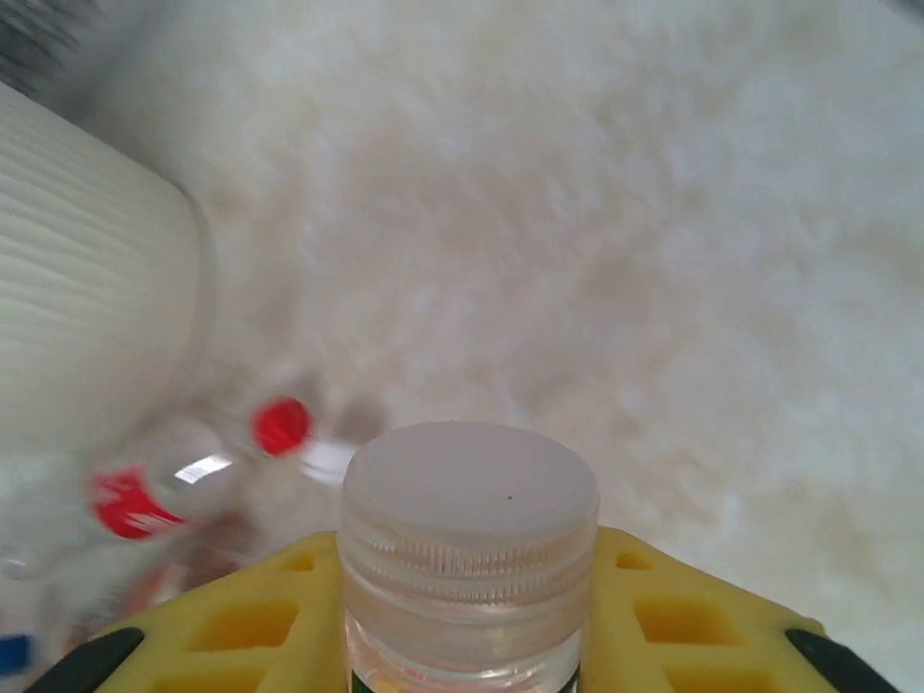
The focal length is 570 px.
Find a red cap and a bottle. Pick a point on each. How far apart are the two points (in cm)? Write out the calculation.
Red cap: at (280, 426), depth ≈ 29.3 cm
Bottle: at (467, 537), depth ≈ 6.6 cm
Gap across the image ≈ 9.6 cm
Depth gap = 29.3 - 6.6 = 22.7 cm
Straight-line distance = sqrt(gap across the image^2 + depth gap^2) = sqrt(9.6^2 + 22.7^2) = 24.6 cm
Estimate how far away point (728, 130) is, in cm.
26.6
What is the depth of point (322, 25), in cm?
40.2
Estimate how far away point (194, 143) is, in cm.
43.9
